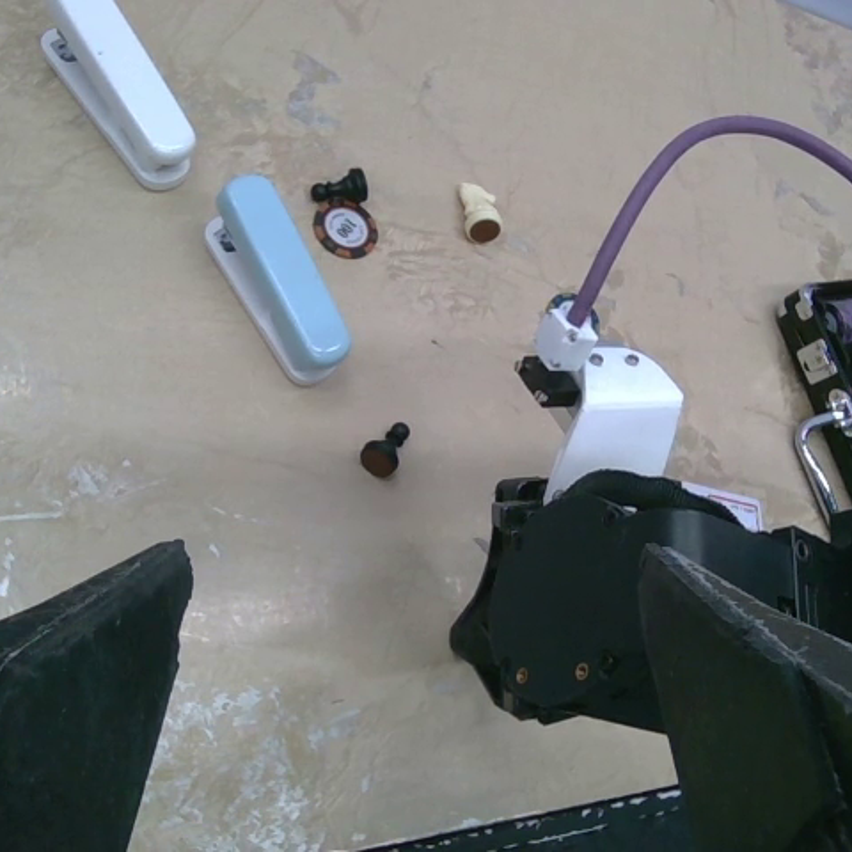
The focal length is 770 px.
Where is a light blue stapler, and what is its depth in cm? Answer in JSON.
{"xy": [252, 238], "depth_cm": 37.5}
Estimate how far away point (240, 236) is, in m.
0.379
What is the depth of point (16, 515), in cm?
33.6
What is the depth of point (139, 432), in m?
0.371
